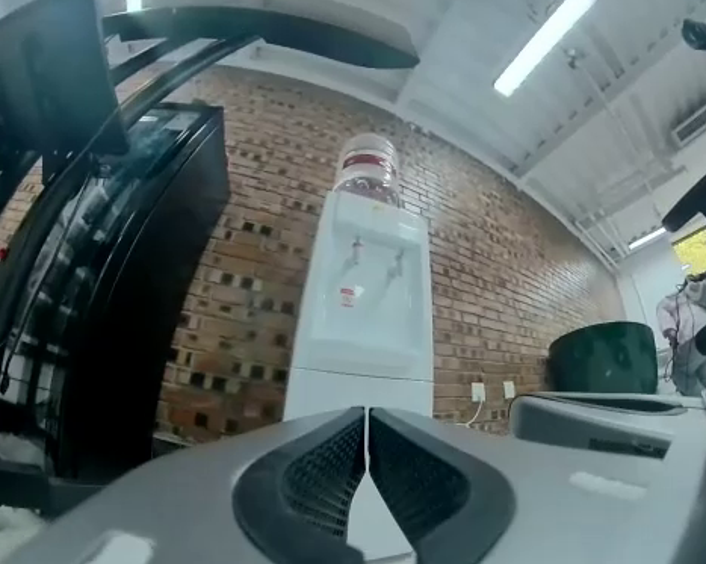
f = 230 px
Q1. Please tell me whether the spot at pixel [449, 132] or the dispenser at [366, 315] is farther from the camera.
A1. the spot at pixel [449, 132]

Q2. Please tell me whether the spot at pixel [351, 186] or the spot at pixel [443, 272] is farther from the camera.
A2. the spot at pixel [443, 272]

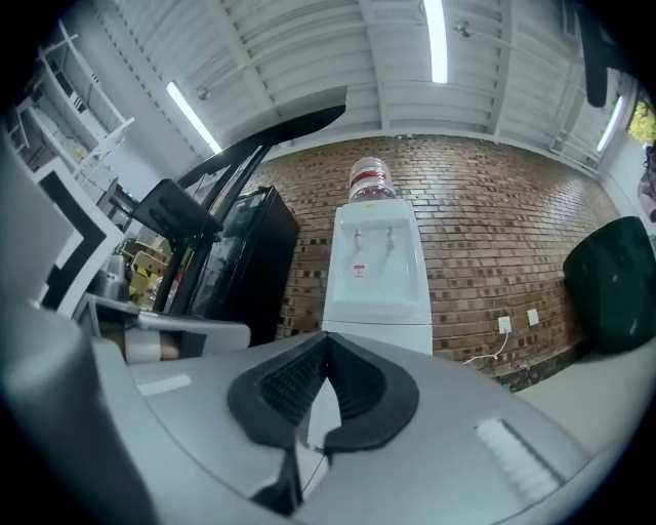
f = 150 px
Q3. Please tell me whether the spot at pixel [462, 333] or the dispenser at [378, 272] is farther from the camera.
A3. the spot at pixel [462, 333]

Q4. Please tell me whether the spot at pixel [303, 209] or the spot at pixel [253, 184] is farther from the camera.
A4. the spot at pixel [253, 184]

